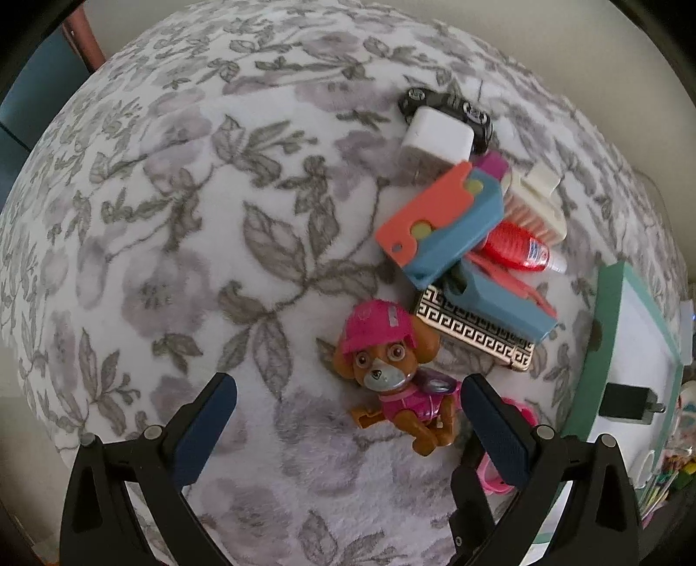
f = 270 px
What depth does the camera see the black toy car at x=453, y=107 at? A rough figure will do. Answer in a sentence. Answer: The black toy car at x=453, y=107 sits about 137 millimetres away.
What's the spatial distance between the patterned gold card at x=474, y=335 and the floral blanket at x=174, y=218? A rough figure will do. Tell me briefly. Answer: Estimated: 191 millimetres.
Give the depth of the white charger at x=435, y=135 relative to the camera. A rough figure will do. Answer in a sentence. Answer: I'd estimate 132 millimetres.
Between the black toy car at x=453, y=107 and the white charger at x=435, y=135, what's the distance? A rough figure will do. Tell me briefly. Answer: Approximately 38 millimetres.
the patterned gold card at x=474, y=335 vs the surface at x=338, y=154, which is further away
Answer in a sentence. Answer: It's the surface at x=338, y=154.
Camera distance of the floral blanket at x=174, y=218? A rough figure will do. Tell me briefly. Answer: Maybe 141 millimetres.
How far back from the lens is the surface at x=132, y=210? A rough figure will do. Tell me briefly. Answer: Depth: 139 millimetres.
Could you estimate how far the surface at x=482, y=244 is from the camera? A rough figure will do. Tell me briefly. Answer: 134 millimetres, roughly.
